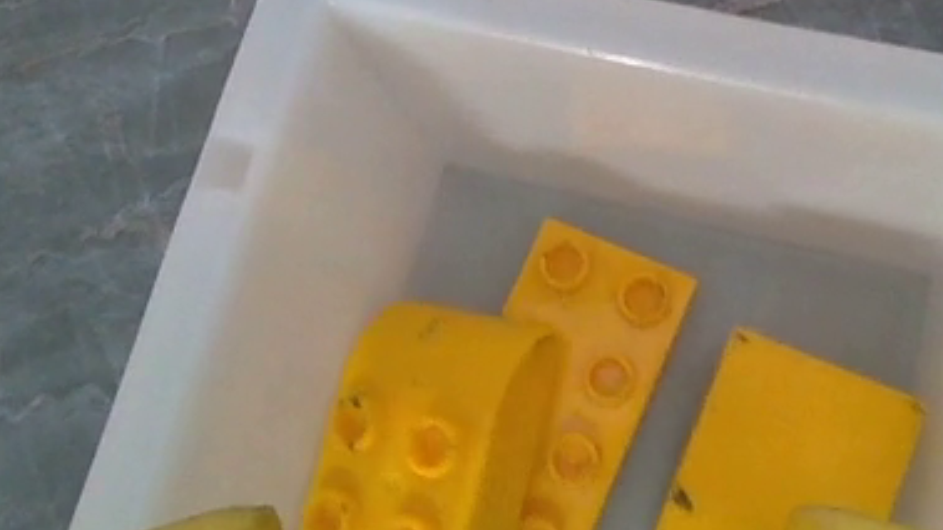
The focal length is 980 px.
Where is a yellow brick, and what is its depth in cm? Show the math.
Location: (426, 456)
Edge pixels: (316, 465), (519, 517)
Apparent span = √((519 − 316)² + (517 − 465)²) = 210 px
True span ≈ 3.6 cm
Distance from the camera = focal length × true span ÷ apparent span = 980 × 3.6 ÷ 210 = 16.8 cm
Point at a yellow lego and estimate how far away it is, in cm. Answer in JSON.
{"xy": [797, 431], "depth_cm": 15.1}
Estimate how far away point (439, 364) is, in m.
0.17
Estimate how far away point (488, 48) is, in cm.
13.3
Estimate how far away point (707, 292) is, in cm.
19.1
